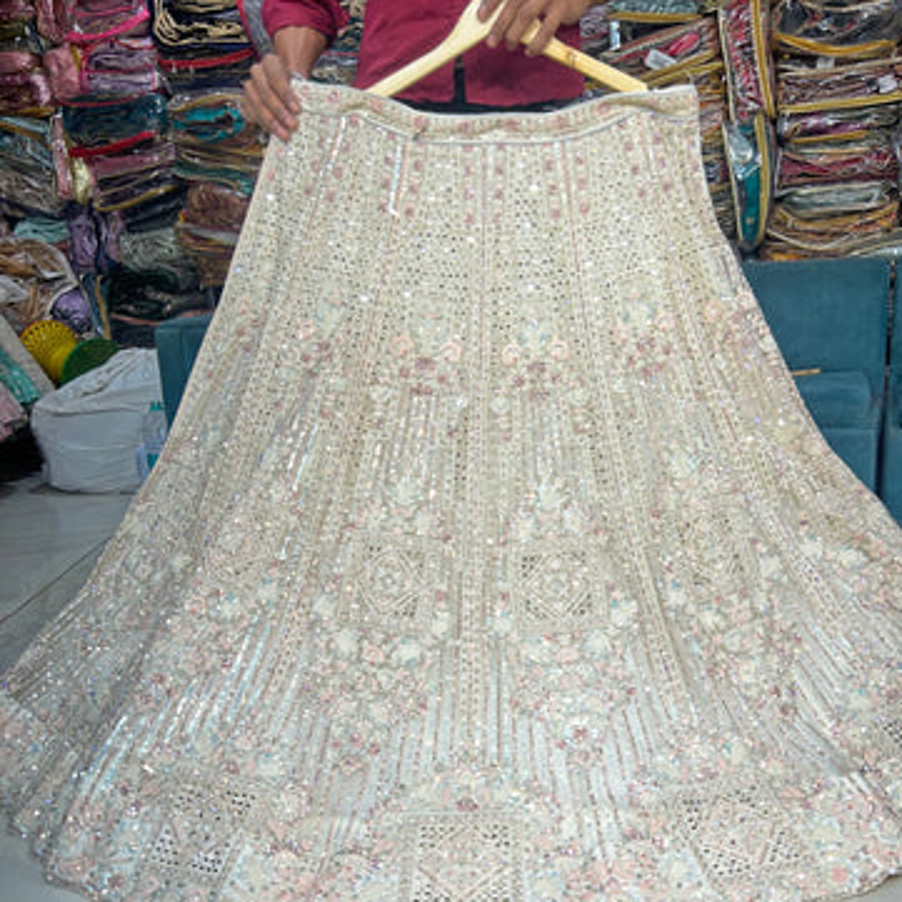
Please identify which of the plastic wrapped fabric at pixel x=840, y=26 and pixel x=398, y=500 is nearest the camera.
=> pixel x=398, y=500
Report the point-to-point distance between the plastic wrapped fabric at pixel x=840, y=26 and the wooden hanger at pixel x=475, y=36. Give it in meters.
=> 2.01
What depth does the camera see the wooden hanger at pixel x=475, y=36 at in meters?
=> 2.36
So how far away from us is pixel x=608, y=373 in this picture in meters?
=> 2.41
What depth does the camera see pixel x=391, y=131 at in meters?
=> 2.40
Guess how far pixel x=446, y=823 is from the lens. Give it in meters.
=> 2.24
